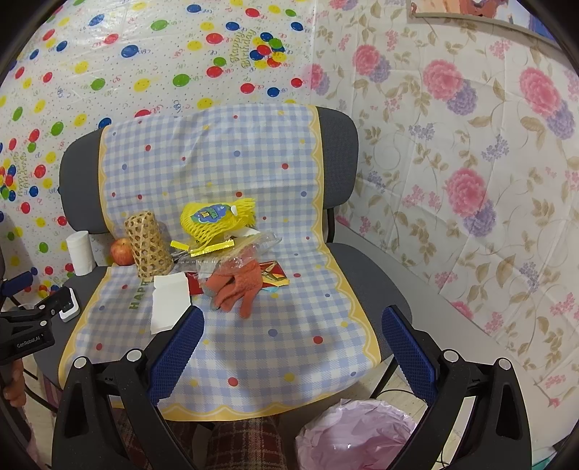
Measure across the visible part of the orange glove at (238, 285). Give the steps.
Real span ≈ 8.5 cm
Opposite edges: (212, 274), (257, 293)
Apparent span = √((257 − 212)² + (293 − 274)²) = 49 px
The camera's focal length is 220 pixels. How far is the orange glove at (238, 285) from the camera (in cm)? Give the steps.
Distance from the camera = focal length × real span ÷ apparent span = 220 × 8.5 ÷ 49 = 38.2 cm
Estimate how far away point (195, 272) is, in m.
0.429
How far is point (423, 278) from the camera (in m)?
0.535
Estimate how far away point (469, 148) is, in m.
0.334
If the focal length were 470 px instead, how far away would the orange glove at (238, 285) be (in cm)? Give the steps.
Distance from the camera = focal length × real span ÷ apparent span = 470 × 8.5 ÷ 49 = 81.5 cm
